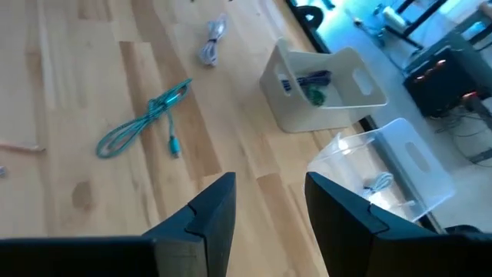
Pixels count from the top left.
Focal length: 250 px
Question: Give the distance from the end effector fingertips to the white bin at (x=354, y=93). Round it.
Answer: 17 inches

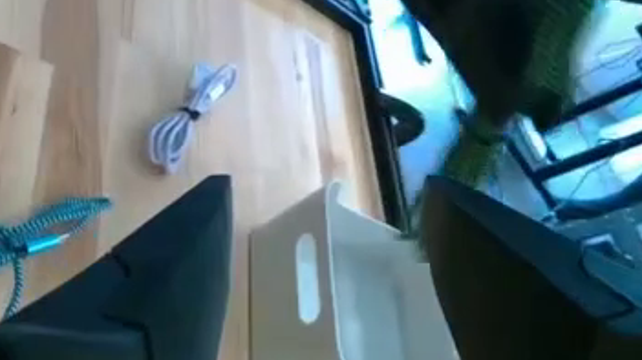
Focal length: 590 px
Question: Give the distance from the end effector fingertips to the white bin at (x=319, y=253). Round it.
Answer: 11 inches

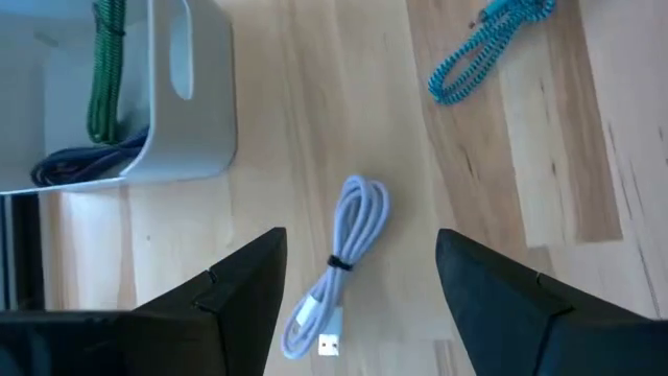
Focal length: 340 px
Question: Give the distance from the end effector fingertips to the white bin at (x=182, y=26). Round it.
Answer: 7 inches

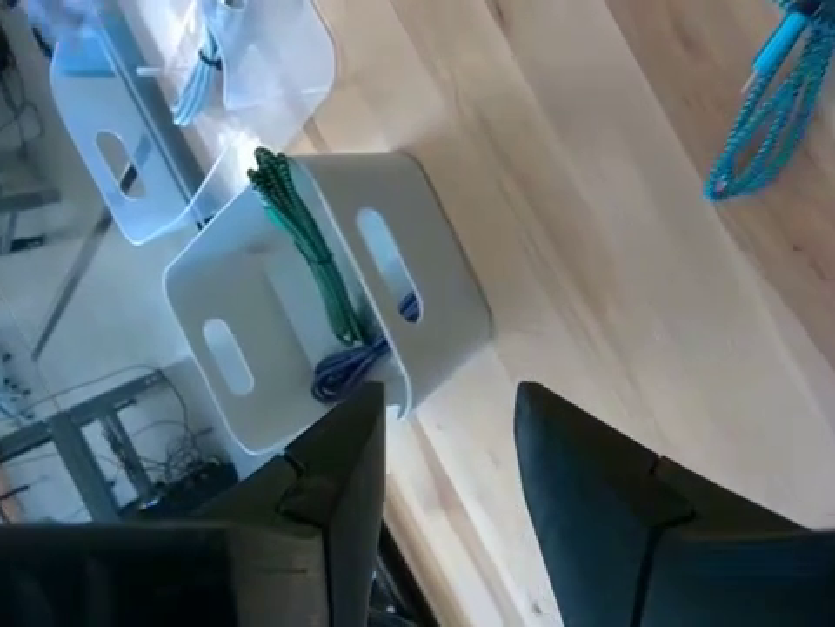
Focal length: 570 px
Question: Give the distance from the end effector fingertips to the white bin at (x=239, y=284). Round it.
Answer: 13 inches

